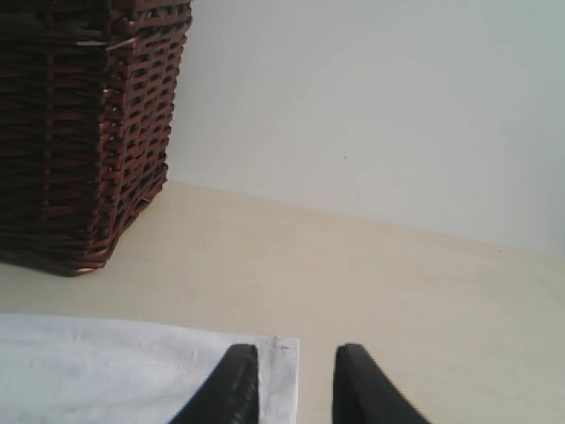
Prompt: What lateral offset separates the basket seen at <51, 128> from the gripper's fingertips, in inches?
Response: Left by 7.0 inches.

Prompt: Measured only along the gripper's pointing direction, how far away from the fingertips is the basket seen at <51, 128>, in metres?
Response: ~0.304 metres.

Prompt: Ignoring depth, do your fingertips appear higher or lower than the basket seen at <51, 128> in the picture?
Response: Lower.

